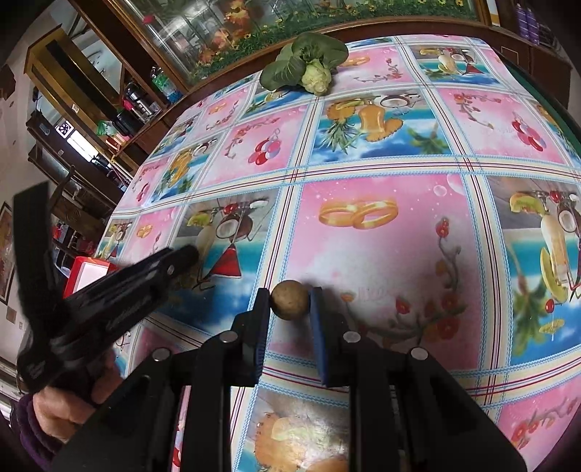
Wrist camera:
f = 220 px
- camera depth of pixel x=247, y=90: 35.5 cm
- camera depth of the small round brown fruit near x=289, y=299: 10.5 cm
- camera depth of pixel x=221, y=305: 14.9 cm
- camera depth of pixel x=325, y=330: 7.9 cm
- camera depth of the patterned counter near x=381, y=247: 12.1 cm
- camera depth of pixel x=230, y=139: 27.9 cm
